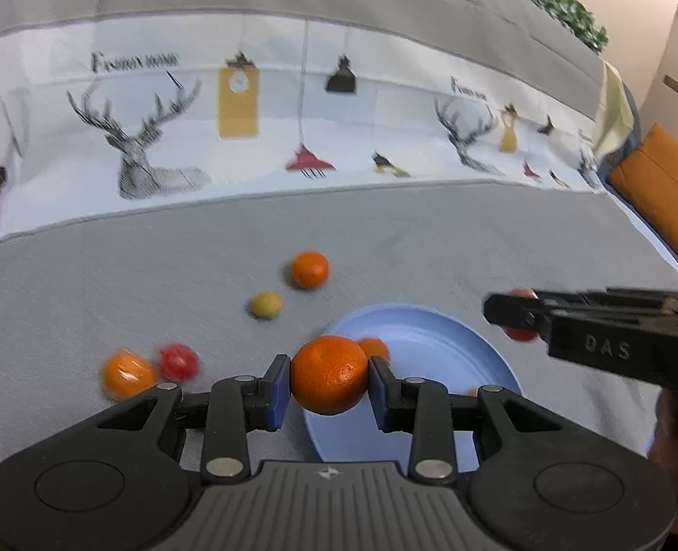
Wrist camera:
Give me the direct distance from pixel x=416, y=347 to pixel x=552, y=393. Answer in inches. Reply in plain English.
My estimate is 6.8 in.
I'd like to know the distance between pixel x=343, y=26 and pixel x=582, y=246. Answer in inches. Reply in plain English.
I get 23.8 in.
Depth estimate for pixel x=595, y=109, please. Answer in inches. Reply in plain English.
Somewhere near 34.3 in.
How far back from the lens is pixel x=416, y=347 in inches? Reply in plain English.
Roughly 12.8 in.
